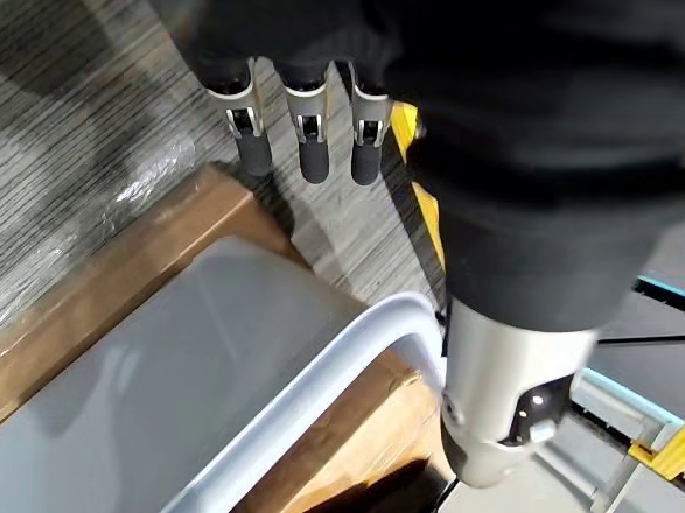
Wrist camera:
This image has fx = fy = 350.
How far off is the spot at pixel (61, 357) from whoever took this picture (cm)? 46.9 cm
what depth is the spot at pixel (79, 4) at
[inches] 17.0 in
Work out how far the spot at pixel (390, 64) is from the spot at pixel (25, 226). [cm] 57.8 cm
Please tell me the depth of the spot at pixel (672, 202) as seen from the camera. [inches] 2.5 in
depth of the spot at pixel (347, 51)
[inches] 3.1 in
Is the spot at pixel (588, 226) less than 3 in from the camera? Yes
